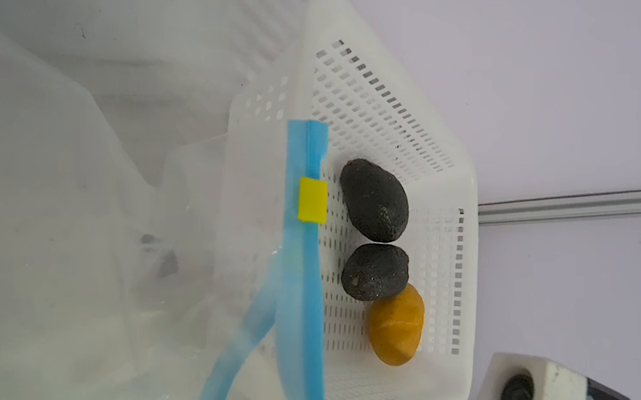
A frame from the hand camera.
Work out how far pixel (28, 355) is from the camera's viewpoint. Approximately 218 mm.
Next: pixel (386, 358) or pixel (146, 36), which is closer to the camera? The closer one is pixel (146, 36).
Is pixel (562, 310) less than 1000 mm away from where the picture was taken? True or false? True.
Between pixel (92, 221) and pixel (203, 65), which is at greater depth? Farther: pixel (203, 65)
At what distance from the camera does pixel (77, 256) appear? It's roughly 244 mm from the lens.
